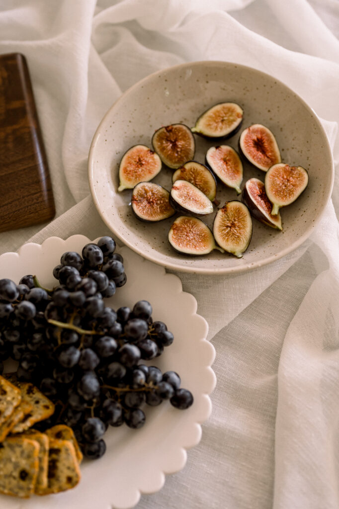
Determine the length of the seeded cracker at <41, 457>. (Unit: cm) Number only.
4.6
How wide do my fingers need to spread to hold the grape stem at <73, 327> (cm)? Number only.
0.4
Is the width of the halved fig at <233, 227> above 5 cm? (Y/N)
N
